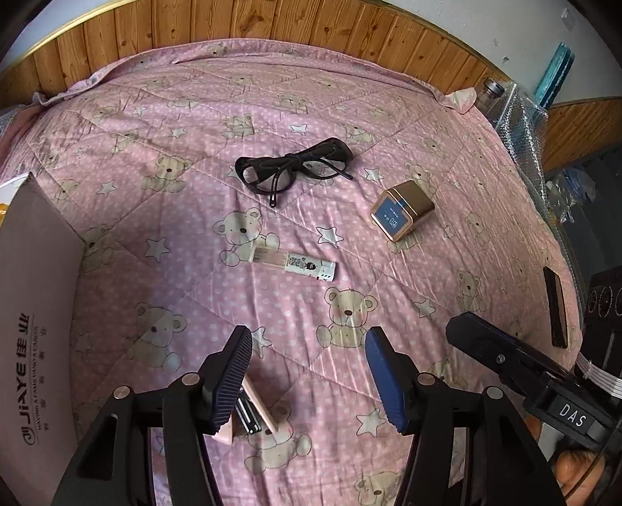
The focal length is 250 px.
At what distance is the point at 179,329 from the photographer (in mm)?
184

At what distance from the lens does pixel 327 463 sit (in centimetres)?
15.3

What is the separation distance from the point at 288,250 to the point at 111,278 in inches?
7.25

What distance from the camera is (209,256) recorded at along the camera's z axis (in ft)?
0.723

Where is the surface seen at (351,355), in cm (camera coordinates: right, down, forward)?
(3.6, 9.2, 20.7)

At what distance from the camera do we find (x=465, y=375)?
0.218m

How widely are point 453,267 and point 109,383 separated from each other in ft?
1.318

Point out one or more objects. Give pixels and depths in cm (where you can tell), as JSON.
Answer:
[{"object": "glass bottle", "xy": [488, 94]}, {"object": "pink bear-print quilt", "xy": [194, 242], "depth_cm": 22.3}, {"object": "cardboard box", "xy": [31, 295]}, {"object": "pink stapler", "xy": [260, 408], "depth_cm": 15.2}, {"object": "gold tin", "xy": [402, 211], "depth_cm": 24.7}, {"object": "white lighter-like tube", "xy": [293, 266], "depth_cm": 23.4}]

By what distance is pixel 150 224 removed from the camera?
0.220 meters

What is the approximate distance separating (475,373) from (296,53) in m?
0.691

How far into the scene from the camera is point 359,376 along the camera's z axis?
19.9 centimetres

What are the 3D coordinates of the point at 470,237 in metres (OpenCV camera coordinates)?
(0.243, -0.027, 0.320)

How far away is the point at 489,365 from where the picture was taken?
103 mm

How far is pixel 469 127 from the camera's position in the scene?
545 millimetres

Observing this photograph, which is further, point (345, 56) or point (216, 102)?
point (345, 56)

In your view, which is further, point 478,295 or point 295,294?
point 478,295

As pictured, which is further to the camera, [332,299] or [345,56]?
[345,56]

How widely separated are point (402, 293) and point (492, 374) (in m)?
0.177
